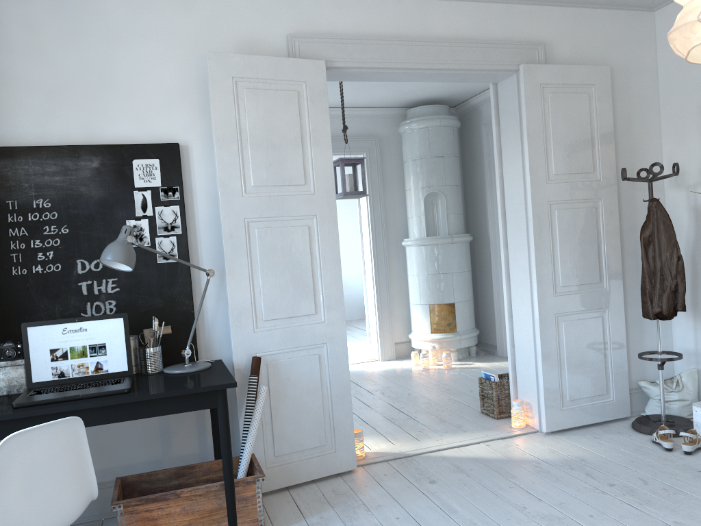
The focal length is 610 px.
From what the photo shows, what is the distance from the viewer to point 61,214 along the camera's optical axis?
3.02 meters

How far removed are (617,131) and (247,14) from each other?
254cm

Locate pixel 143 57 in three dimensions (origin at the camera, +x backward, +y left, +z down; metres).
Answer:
(-3.18, 1.08, -1.13)

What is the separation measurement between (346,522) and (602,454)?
5.22ft

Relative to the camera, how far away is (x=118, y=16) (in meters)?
3.14

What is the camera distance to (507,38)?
383 cm

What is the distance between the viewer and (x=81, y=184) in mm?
3048

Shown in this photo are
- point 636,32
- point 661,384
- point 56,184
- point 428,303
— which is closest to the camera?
point 56,184

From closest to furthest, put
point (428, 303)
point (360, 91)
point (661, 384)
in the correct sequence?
point (661, 384) → point (360, 91) → point (428, 303)

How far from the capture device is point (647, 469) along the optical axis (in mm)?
3217

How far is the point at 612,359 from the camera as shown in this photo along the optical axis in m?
4.02

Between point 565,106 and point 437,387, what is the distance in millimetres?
2631

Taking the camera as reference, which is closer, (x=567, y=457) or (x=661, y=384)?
(x=567, y=457)

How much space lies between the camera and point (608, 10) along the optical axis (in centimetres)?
406

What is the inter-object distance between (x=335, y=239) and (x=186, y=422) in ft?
4.22

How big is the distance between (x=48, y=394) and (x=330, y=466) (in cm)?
157

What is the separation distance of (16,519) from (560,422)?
3134 millimetres

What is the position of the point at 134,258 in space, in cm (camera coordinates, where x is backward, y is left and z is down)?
(-271, 96, -7)

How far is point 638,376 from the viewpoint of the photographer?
165 inches

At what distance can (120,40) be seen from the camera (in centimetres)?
314

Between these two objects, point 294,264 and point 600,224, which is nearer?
point 294,264

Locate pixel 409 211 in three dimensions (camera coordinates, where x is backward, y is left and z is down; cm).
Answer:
(-664, -64, -69)

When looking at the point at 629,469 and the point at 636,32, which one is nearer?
the point at 629,469
